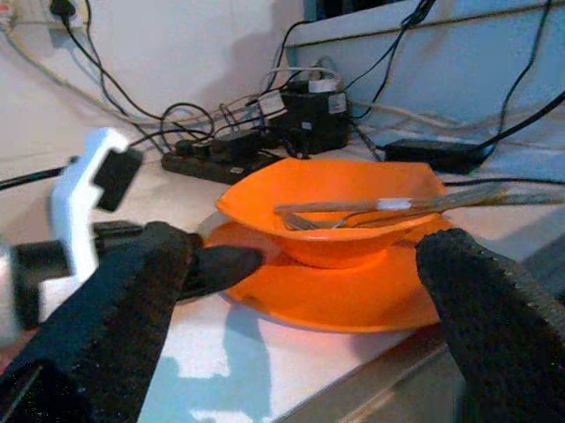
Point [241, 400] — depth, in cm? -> About 19.5 centimetres
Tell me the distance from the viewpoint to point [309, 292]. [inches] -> About 10.5 inches
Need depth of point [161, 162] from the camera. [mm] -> About 651 millimetres
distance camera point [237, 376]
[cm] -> About 21.0 centimetres
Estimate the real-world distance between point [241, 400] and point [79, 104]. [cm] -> About 62.2 centimetres
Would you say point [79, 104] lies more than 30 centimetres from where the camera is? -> Yes
